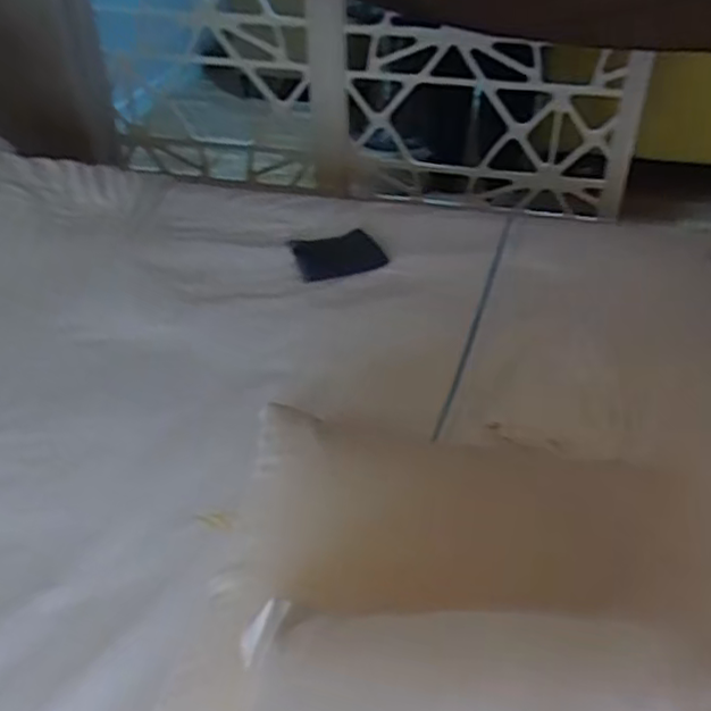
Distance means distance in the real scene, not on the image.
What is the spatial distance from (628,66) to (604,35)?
30.6 centimetres

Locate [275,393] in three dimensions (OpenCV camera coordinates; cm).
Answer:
(-10.8, 5.1, 98.9)

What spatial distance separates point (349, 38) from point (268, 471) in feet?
4.915

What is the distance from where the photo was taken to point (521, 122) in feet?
7.174

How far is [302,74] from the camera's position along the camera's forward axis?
6.855ft

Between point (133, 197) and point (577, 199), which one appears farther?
point (577, 199)

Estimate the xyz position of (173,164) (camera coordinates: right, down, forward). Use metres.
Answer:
(-0.569, -0.597, 2.291)

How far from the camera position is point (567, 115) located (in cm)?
218.3

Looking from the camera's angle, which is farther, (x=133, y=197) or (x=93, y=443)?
(x=133, y=197)

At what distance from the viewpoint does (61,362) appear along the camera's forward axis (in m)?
1.034

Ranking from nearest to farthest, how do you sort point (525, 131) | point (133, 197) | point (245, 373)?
1. point (245, 373)
2. point (133, 197)
3. point (525, 131)

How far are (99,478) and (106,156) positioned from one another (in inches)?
65.28

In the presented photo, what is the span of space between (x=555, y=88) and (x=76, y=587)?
6.144 feet

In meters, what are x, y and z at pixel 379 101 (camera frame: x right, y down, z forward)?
(0.071, -0.742, 2.147)

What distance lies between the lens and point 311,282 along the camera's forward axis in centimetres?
121.5

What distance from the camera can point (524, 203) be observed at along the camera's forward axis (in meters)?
2.423

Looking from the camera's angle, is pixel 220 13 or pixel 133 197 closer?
pixel 133 197

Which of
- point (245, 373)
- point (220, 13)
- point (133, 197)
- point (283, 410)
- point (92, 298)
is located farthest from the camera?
point (220, 13)

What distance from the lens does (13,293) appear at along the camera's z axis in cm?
111.7

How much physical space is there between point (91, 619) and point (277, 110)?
2.007 metres

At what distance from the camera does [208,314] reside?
3.680ft

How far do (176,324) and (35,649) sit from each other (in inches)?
19.73

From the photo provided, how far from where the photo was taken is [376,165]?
89.37 inches
